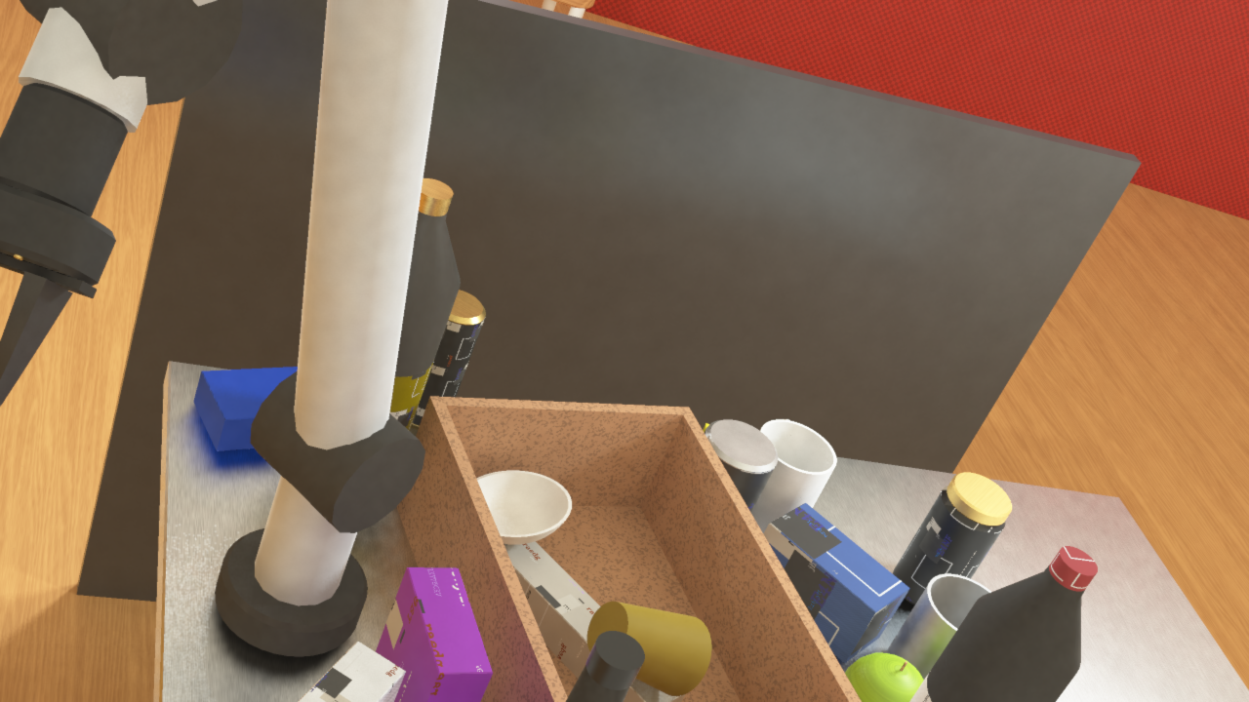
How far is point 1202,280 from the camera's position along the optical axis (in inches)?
164.89

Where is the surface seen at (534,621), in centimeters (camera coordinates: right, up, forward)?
(-6.7, -20.1, 114.5)

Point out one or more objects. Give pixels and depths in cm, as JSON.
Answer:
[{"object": "cup", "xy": [662, 643], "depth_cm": 119.4}, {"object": "box", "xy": [835, 580], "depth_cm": 140.2}]

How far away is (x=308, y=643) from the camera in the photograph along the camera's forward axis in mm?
1188

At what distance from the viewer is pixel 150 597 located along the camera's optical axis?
6.569 ft

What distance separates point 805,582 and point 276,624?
19.65 inches

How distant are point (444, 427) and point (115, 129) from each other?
0.499m

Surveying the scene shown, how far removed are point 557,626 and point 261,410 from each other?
32.0 cm

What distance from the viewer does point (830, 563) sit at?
55.82 inches

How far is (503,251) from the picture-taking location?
5.865 ft

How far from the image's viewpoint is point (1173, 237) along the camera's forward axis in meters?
4.373

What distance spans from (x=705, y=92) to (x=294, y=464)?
778 mm

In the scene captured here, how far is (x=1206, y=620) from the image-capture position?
2841mm

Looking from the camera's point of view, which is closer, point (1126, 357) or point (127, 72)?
point (127, 72)

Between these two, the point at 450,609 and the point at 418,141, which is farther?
the point at 450,609

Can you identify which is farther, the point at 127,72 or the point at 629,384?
the point at 629,384

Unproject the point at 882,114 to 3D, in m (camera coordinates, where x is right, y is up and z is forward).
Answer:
(0.298, 0.273, 1.783)

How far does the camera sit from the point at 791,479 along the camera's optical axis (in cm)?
148.2
